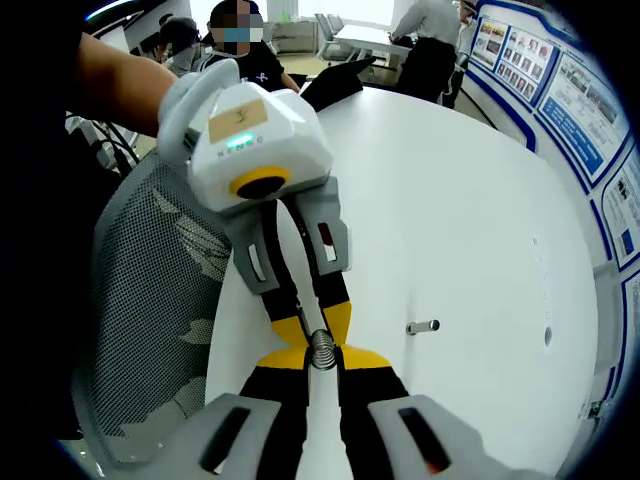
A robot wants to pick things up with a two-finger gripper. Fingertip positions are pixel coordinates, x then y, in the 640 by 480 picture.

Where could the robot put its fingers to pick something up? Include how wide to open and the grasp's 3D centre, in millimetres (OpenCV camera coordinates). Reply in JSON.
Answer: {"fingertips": [[410, 335], [431, 319]], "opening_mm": 33, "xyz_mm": [108, 88, 206]}

